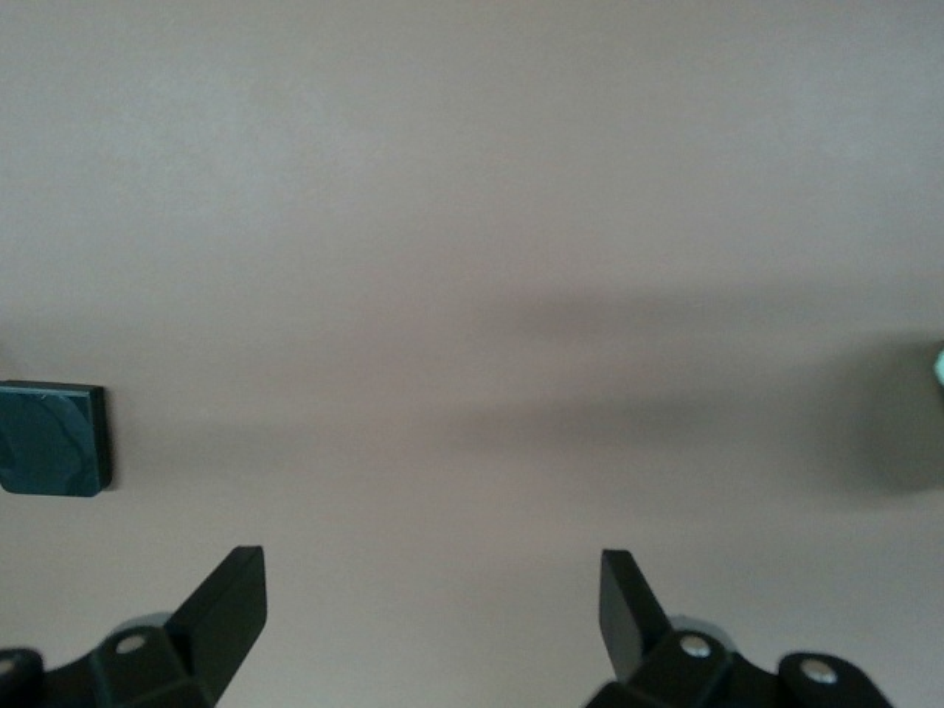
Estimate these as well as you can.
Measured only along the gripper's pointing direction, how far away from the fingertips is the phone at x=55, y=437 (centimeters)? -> 24.5
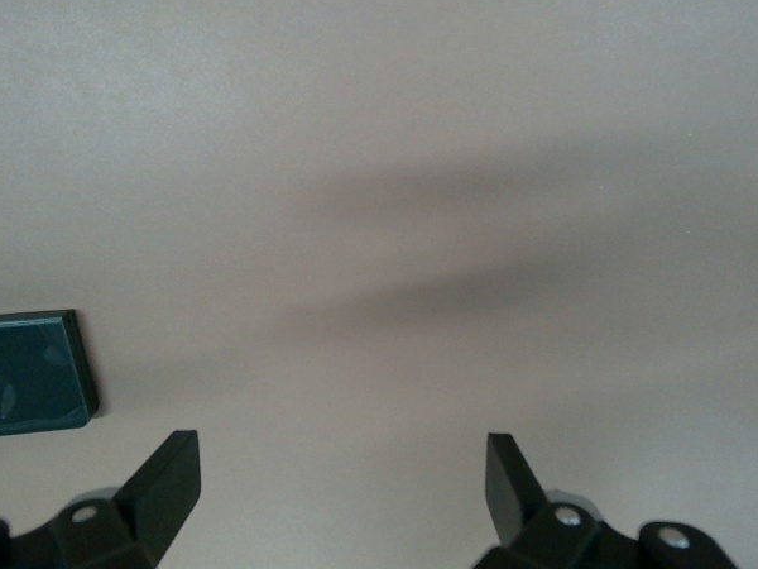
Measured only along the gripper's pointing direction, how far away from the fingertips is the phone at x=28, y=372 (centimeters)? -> 15.8
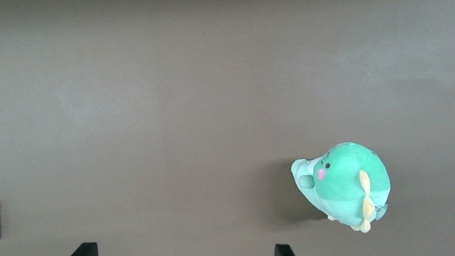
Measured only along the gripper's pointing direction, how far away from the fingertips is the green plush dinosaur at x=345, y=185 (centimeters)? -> 25.5
